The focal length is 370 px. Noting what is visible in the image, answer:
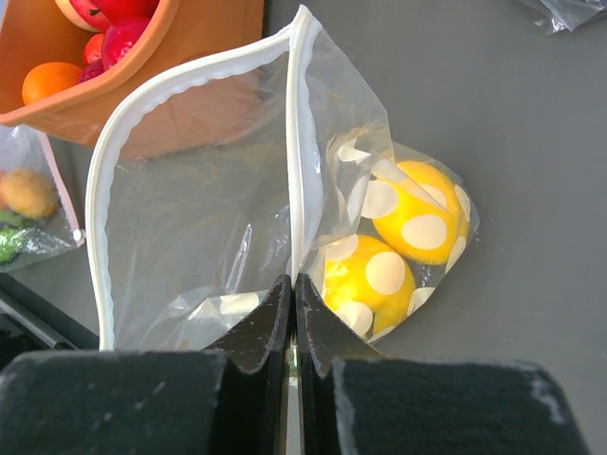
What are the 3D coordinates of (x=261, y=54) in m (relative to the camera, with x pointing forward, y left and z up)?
(0.138, 0.016, 0.066)

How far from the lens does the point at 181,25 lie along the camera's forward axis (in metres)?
0.301

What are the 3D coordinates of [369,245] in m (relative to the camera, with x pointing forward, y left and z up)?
(0.267, -0.047, -0.011)

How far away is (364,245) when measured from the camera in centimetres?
26.7

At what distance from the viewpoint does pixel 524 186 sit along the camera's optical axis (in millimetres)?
291

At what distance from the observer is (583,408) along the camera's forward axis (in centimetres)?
24.5

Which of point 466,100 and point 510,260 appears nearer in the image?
point 510,260

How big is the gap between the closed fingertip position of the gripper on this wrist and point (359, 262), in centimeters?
12.1

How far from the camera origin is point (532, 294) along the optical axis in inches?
10.73

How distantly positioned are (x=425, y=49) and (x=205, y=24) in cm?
20.8

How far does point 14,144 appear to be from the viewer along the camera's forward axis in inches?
23.43

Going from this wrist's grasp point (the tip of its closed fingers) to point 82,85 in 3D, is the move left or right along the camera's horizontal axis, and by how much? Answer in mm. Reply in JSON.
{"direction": "left", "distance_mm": 178}

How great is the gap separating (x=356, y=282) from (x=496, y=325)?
0.385ft

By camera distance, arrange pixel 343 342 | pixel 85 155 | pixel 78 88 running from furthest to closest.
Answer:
pixel 85 155 → pixel 78 88 → pixel 343 342

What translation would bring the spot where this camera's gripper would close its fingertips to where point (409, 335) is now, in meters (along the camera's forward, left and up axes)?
(0.156, -0.091, -0.066)

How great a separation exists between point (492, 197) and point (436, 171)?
61mm

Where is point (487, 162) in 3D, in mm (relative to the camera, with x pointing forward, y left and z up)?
(308, -154, 57)

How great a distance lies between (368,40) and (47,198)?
499 mm

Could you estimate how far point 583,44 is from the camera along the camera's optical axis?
29.6cm

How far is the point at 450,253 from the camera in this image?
0.863ft

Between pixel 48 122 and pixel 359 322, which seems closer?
pixel 359 322

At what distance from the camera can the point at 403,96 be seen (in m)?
0.358

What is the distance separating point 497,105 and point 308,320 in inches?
12.00

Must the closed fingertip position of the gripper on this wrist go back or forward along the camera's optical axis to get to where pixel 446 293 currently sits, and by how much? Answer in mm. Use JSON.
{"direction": "forward", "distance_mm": 151}

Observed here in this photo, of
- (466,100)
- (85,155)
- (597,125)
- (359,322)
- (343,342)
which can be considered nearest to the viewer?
(343,342)

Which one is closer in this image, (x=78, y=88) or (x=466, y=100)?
(x=78, y=88)

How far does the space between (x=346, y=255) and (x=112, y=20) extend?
0.996 ft
